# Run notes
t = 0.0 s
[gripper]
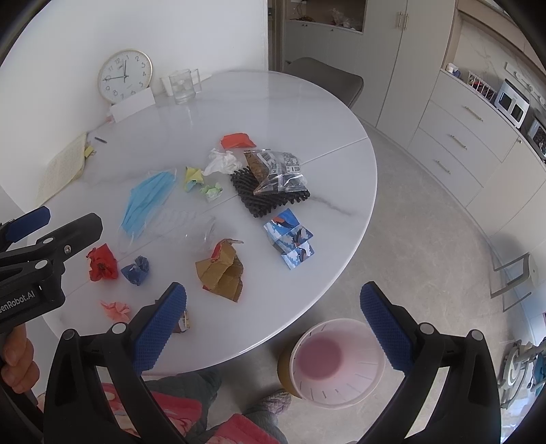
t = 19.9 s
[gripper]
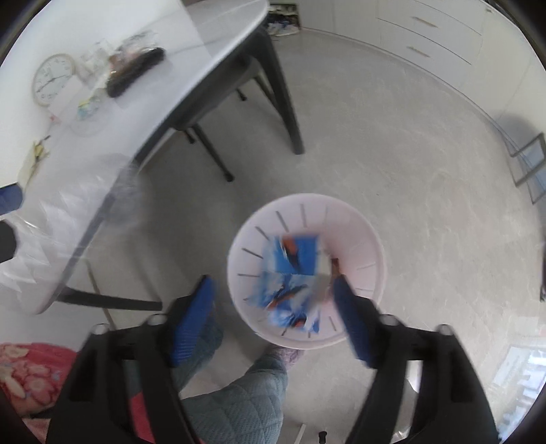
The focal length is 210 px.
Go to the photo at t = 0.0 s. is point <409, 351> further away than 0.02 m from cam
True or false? True.
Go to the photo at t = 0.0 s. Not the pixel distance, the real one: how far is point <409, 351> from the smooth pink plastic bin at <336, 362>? That's roughly 0.695 m.
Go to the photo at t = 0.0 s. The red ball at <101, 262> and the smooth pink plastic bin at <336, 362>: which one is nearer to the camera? The red ball, I think.
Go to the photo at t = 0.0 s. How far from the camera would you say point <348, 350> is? It's 0.582 m away.
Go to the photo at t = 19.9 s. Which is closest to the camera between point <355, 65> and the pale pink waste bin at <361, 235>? It's the pale pink waste bin at <361, 235>.
